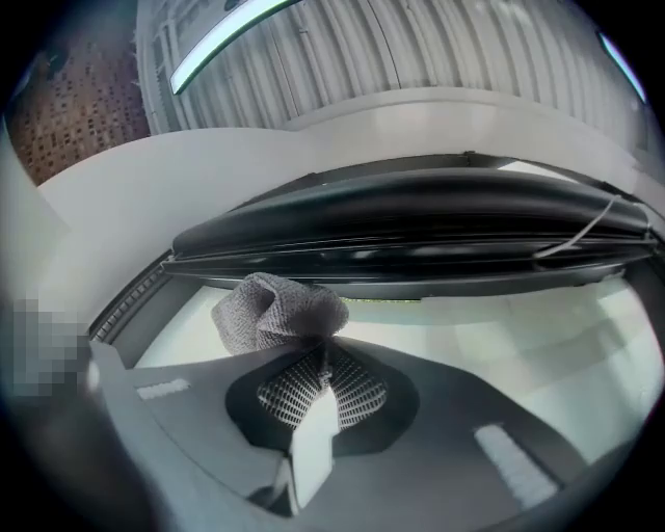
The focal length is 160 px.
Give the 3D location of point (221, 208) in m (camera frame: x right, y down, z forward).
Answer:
(-0.321, -0.162, 0.399)

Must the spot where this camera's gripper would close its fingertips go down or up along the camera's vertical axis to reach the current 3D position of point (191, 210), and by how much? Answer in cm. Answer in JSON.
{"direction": "up", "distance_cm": 18.8}

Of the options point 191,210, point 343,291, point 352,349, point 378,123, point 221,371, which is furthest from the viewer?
point 378,123

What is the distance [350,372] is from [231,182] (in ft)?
1.877

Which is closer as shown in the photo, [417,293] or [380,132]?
[417,293]

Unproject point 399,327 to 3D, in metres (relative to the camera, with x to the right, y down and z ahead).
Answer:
(0.063, 0.059, 0.130)

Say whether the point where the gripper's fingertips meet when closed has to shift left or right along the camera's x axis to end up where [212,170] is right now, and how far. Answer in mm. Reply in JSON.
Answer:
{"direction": "left", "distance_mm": 334}

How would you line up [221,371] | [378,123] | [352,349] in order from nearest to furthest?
[221,371] < [352,349] < [378,123]

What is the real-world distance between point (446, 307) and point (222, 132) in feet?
2.253

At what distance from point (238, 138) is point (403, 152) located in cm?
79.2

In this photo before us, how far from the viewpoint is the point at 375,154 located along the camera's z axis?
0.752 meters

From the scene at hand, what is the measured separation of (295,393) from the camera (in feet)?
0.226

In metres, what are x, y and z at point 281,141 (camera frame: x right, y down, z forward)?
(-0.235, -0.586, 0.630)

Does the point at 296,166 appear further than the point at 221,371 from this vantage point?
Yes

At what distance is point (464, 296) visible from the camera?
4.84 inches

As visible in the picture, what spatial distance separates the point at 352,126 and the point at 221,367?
1.026 m

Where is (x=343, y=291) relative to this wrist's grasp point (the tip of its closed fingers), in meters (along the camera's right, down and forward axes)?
(0.021, -0.023, 0.057)

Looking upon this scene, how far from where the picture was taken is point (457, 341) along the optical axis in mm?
102

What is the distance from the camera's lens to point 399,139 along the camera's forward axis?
665 mm

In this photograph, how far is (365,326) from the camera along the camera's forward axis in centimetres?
14.0

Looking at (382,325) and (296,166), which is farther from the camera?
(296,166)

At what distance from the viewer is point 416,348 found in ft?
0.363

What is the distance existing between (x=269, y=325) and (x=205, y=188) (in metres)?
0.465

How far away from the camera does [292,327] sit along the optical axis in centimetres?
9.7

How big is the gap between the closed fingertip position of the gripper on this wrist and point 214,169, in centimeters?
53.0

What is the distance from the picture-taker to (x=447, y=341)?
4.15 inches

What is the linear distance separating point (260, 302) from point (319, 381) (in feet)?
0.227
